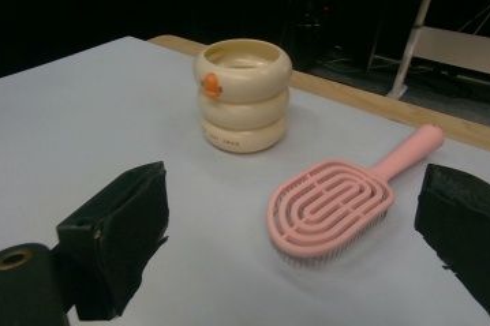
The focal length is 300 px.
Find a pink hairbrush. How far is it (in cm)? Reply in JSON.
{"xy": [335, 199], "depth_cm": 24.4}
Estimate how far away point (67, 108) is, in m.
0.40
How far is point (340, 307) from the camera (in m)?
0.21
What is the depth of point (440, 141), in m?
0.31
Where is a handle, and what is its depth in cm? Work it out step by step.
Pixel: (425, 139)
Edge pixels: (400, 143), (416, 162)
Apparent size = √((416 − 400)² + (162 − 143)²) = 25 px
Actual size ≈ 2.4 cm
Distance from the camera = focal length × actual size / apparent size = 300 × 2.4 / 25 = 28.8 cm
